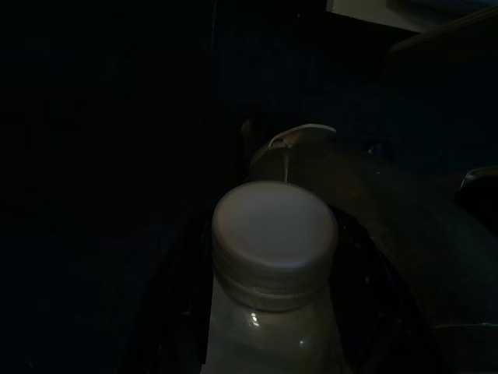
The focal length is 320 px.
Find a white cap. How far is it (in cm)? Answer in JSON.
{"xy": [275, 230], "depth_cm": 8.4}
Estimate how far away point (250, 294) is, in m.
0.082
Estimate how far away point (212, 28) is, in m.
0.503
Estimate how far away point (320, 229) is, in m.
0.085
